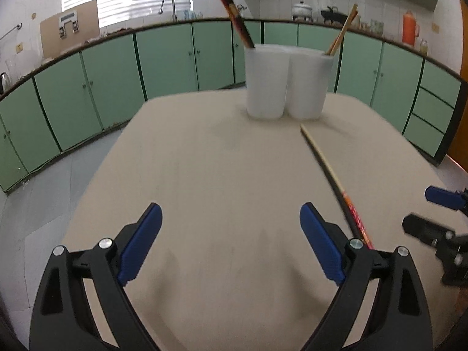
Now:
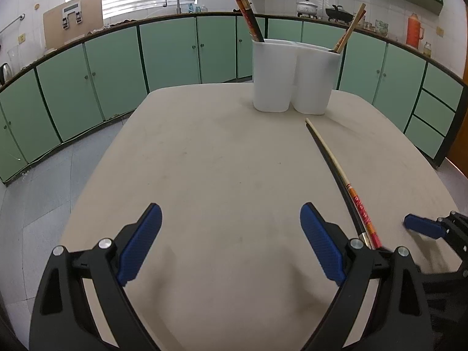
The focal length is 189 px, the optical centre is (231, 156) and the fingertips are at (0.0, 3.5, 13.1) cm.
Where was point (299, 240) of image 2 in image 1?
[298, 243]
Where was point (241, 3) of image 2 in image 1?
[230, 10]
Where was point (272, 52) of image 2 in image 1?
[263, 59]
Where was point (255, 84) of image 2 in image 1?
[248, 91]
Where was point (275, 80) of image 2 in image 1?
[268, 86]
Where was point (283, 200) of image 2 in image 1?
[278, 207]
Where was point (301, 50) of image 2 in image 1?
[293, 55]
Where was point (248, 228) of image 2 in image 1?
[245, 234]
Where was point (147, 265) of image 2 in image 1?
[148, 266]
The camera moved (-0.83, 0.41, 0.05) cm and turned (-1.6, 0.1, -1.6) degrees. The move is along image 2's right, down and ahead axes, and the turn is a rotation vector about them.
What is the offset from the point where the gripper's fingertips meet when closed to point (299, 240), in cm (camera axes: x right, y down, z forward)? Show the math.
In image 1: (298, 243)
Lens distortion: too large to triangulate
Estimated depth ≈ 14.2 cm
Right of the camera ≈ 5.8 cm
Down from the camera ≈ 7.1 cm
From the fingertips = (right, down, depth) - fingertips = (5.8, 7.1, 14.2) - (0.0, 3.5, 13.1) = (5.8, 3.6, 1.1) cm
Would the fingertips close on that exact spot? no
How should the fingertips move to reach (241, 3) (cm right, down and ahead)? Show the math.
In image 1: (230, 10)
Lens distortion: too large to triangulate
Estimated depth ≈ 18.8 cm
Right of the camera ≈ 1.3 cm
Down from the camera ≈ -20.3 cm
From the fingertips = (right, down, depth) - fingertips = (1.3, -20.3, 18.8) - (0.0, 3.5, 13.1) = (1.3, -23.8, 5.7) cm
Would the fingertips close on that exact spot? no
